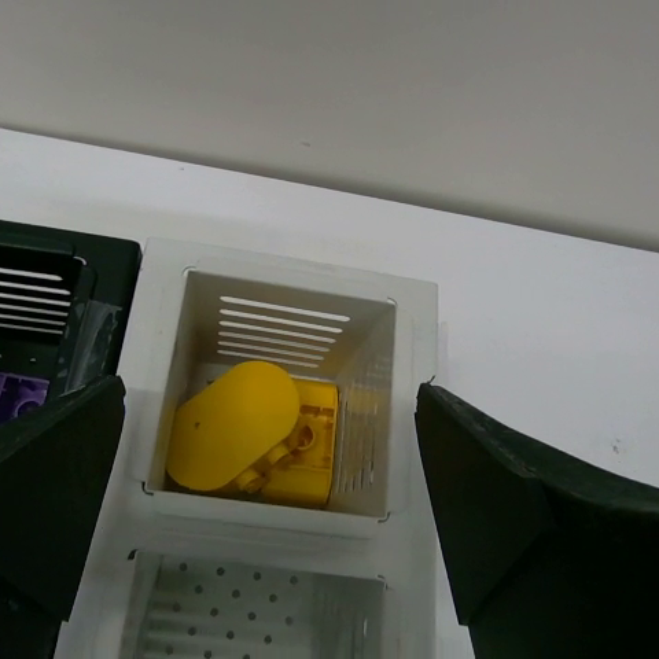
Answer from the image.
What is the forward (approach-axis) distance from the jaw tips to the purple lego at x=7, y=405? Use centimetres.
4.8 cm
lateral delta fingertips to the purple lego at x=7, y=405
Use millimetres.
Left by 123 mm
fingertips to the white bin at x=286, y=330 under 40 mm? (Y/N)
N
